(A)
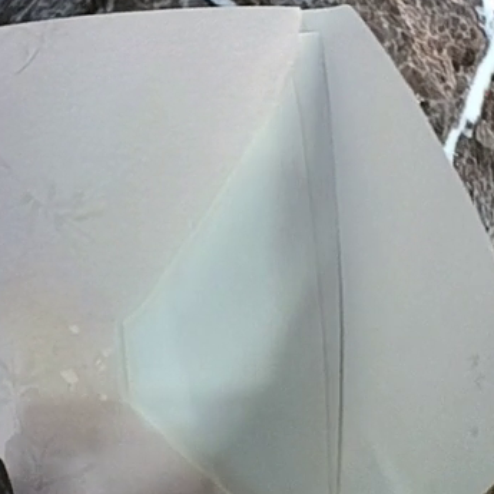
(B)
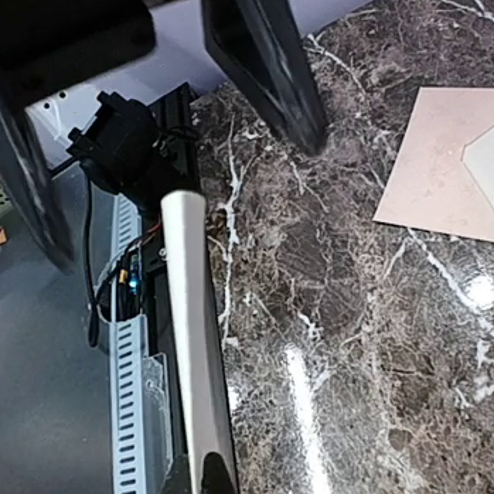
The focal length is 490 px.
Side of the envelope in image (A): left.
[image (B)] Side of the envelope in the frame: right.
